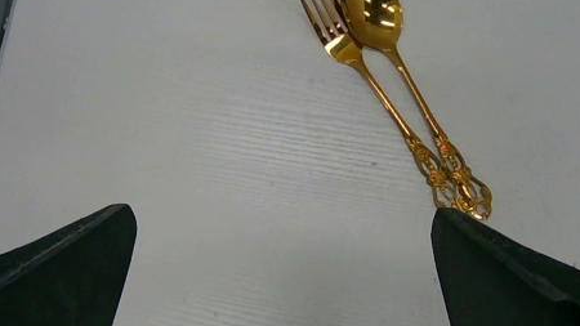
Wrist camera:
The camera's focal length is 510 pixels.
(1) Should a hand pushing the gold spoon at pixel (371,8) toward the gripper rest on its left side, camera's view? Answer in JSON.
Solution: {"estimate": "no"}
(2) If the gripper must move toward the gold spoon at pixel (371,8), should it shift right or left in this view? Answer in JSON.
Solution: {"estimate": "right"}
